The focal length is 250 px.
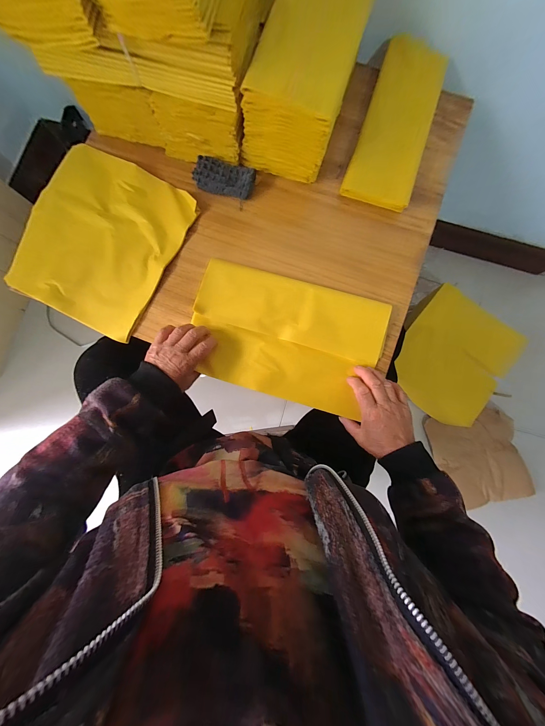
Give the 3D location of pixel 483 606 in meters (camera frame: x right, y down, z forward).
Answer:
(0.211, 0.245, 0.247)

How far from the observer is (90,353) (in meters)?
0.44

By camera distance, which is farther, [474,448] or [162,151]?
[474,448]

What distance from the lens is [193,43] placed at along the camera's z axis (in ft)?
0.99

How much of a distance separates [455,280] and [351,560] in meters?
1.05

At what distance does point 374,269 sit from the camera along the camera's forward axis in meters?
0.44

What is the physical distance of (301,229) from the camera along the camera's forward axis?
1.467ft

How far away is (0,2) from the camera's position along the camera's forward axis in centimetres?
29.8

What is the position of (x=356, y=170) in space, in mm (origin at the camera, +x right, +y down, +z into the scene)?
(149, -344, 440)

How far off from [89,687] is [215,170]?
57.9 centimetres

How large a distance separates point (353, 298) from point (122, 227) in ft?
1.40

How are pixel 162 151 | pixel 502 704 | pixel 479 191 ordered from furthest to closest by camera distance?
1. pixel 479 191
2. pixel 162 151
3. pixel 502 704

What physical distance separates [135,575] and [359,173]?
1.962 feet

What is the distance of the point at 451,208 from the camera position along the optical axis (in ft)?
3.46

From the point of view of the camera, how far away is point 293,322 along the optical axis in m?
0.42

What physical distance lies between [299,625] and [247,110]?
1.914ft

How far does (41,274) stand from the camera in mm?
427

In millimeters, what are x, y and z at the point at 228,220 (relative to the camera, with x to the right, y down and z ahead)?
(-79, -258, 447)

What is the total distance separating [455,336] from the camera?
668mm

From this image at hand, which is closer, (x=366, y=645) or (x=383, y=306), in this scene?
(x=366, y=645)

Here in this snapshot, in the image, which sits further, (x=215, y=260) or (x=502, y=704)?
(x=215, y=260)

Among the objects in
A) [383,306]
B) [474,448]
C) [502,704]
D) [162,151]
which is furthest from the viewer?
[474,448]

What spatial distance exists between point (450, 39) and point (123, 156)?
1.14 metres
